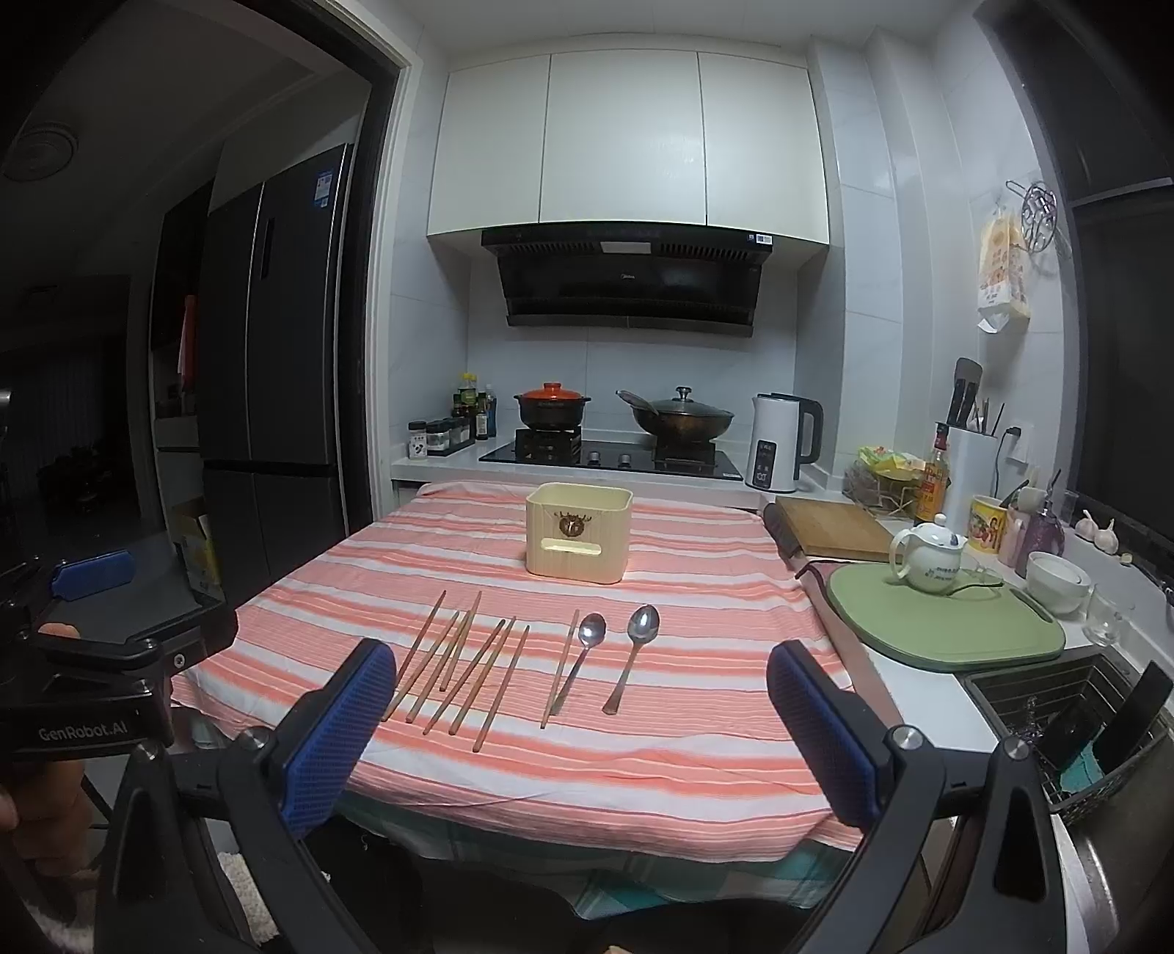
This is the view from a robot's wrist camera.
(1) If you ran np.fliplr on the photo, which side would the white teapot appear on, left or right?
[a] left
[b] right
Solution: a
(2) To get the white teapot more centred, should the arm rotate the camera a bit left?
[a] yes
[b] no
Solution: b
